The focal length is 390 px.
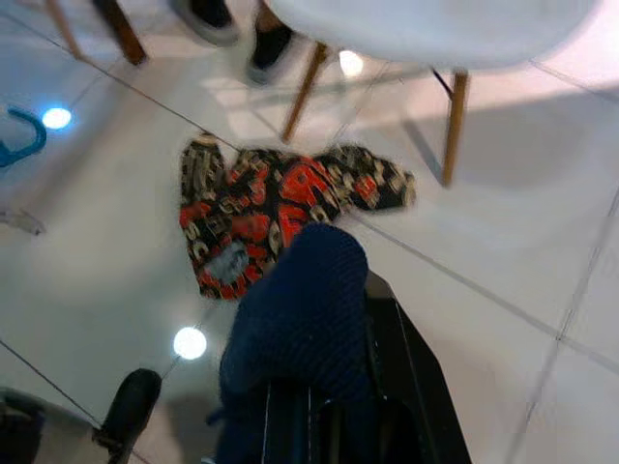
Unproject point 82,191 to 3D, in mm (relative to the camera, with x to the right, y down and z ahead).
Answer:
(-486, -77, 836)

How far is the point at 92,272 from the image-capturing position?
784 mm

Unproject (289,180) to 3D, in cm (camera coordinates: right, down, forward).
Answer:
(-3.8, -9.0, 74.9)

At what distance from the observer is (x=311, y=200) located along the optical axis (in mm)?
742

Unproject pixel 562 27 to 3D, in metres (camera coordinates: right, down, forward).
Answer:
(0.290, -0.230, 0.449)

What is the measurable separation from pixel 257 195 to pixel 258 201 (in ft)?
0.04

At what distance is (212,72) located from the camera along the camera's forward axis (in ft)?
3.00

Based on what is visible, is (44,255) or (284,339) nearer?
(284,339)

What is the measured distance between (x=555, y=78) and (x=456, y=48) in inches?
23.98

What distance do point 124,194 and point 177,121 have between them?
20.0 centimetres

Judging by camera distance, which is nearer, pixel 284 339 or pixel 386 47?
pixel 284 339

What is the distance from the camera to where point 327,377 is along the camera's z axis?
70mm

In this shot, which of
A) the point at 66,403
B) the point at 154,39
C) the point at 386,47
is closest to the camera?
the point at 386,47

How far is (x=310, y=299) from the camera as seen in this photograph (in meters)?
0.07

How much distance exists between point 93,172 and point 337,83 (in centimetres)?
57.5

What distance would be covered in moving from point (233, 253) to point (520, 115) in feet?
2.29

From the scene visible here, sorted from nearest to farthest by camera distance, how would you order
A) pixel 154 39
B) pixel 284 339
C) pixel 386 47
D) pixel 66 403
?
pixel 284 339, pixel 386 47, pixel 66 403, pixel 154 39

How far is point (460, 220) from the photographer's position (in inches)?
31.37

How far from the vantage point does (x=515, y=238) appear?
0.79m

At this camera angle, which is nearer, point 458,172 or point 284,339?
point 284,339

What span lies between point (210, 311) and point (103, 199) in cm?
34.3

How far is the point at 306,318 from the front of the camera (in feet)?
0.22

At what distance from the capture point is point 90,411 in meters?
0.69
